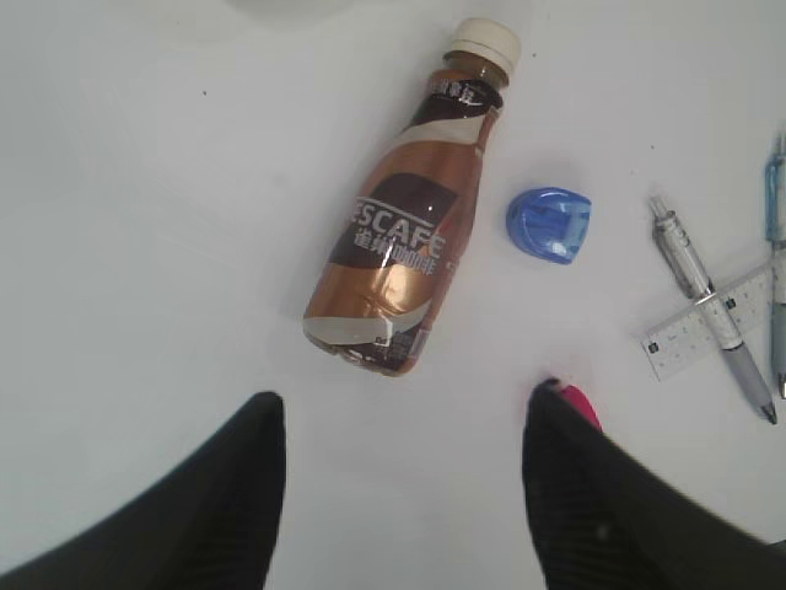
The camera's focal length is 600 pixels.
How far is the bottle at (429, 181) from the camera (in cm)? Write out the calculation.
True size ≈ 16.3 cm
Opposite edges: (350, 361), (498, 25)
Apparent size = sqrt((498 - 350)^2 + (361 - 25)^2) = 367 px
Depth = focal length * true size / apparent size = 600 * 16.3 / 367 = 26.6 cm
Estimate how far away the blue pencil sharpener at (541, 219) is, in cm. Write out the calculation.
True size ≈ 4.1 cm
Opposite edges: (509, 209), (585, 234)
Apparent size = sqrt((585 - 509)^2 + (234 - 209)^2) = 80 px
Depth = focal length * true size / apparent size = 600 * 4.1 / 80 = 30.8 cm
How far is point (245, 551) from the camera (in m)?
0.093
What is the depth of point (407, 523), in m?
0.328
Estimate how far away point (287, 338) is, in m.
0.310
